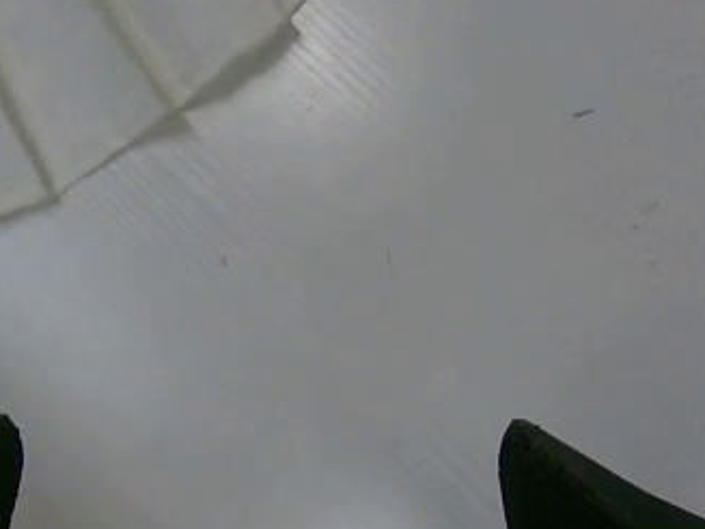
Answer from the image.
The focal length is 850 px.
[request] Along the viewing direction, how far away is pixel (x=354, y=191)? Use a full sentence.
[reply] Seen from the camera, pixel (x=354, y=191) lies at a depth of 36.3 centimeters.
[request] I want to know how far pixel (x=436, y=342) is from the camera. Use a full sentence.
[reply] Along the camera's viewing axis, pixel (x=436, y=342) is 36.4 centimeters out.
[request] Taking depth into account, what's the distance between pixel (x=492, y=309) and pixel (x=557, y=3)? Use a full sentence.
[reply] The real-world distance between pixel (x=492, y=309) and pixel (x=557, y=3) is approximately 12.5 centimeters.
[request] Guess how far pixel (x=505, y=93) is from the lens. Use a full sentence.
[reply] From where the picture was taken, pixel (x=505, y=93) is about 35.3 centimeters away.
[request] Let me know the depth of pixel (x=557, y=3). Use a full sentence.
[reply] The distance between the lens and pixel (x=557, y=3) is 34.9 centimeters.
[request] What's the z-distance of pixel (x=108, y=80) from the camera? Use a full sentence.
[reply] Relative to the camera, pixel (x=108, y=80) sits at a depth of 37.0 centimeters.
